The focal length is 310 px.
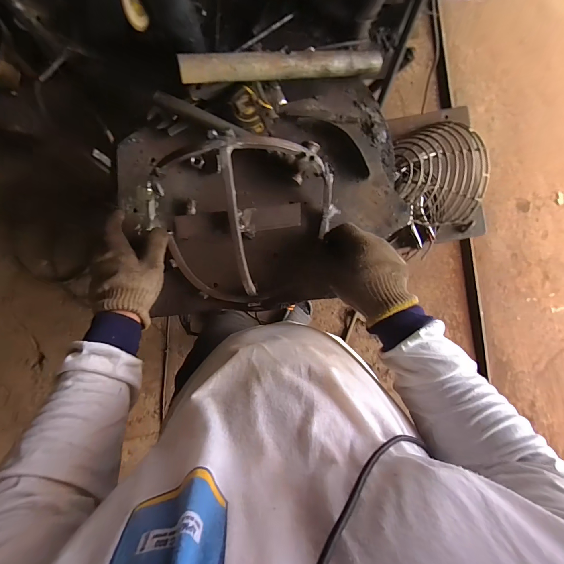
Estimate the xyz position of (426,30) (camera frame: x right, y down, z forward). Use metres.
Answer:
(0.524, -0.914, 1.128)

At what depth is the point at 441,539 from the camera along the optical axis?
0.167 meters

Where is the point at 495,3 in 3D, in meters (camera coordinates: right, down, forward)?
(0.754, -0.986, 1.099)

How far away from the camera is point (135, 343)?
394mm

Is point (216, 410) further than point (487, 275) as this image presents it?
No

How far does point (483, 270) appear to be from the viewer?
121.0 centimetres

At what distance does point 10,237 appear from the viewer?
1255mm

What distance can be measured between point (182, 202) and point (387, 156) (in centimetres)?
31.7

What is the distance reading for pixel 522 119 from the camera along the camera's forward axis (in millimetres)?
1211

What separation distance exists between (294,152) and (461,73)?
1243 mm

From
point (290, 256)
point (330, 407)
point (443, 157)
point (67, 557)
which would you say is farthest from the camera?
point (443, 157)

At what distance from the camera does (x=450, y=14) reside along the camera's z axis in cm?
118.1

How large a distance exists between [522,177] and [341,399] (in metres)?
1.445

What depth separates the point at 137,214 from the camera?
0.454 metres

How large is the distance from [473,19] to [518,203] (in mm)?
705

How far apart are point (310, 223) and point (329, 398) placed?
0.256m

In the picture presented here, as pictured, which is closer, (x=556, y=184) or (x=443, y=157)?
(x=443, y=157)

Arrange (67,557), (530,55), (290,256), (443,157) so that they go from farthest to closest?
1. (530,55)
2. (443,157)
3. (290,256)
4. (67,557)

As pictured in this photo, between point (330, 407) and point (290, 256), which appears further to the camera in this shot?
point (290, 256)

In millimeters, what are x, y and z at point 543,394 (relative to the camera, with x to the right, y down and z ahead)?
(1055, 456, 1247)

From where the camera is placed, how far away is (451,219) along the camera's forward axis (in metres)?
0.720

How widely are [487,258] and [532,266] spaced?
20.9 cm

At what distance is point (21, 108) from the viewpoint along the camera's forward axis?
1.148 m
